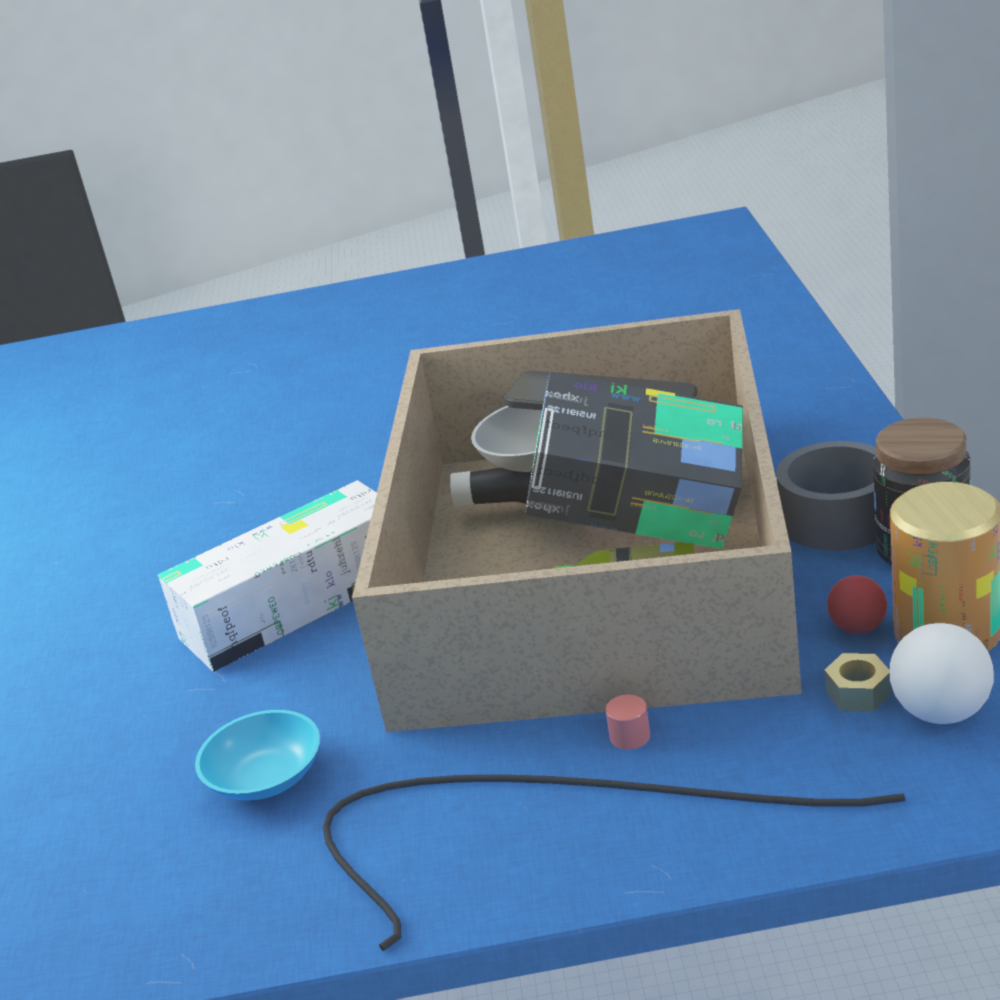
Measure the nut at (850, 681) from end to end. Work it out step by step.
Physical size ~ 4.4 cm
Opposite edges: (825, 681), (890, 683)
Size in the image = sqrt((890 - 825)**2 + (683 - 681)**2) = 65 px
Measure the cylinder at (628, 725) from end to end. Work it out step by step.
Physical size ~ 3.7 cm
Opposite edges: (624, 695), (631, 748)
Size in the image = sqrt((631 - 624)**2 + (748 - 695)**2) = 53 px
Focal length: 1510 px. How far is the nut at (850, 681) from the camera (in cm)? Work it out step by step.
Depth = focal length * physical size / size in the image = 1510 * 4.4 / 65 = 102.2 cm
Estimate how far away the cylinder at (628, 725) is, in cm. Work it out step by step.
Depth = focal length * physical size / size in the image = 1510 * 3.7 / 53 = 105.4 cm
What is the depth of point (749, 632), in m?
1.040
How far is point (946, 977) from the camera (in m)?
1.889
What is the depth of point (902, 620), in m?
1.072
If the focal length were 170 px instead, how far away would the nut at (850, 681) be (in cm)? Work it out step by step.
Depth = focal length * physical size / size in the image = 170 * 4.4 / 65 = 11.5 cm
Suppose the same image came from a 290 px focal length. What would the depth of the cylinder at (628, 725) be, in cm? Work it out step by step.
Depth = focal length * physical size / size in the image = 290 * 3.7 / 53 = 20.2 cm
